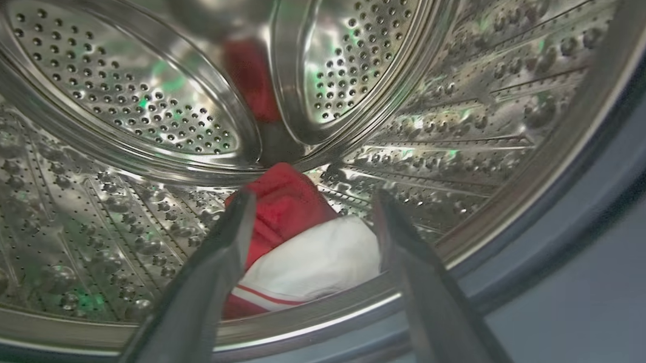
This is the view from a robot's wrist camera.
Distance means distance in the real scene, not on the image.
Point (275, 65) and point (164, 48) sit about 12.9 cm from each other.
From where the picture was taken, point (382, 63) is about 39.9 cm away.
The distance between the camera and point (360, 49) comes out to 38.2 cm.
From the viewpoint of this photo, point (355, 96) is 42.2 cm away.
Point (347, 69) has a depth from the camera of 39.6 cm.
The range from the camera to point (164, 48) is 33.5 cm.
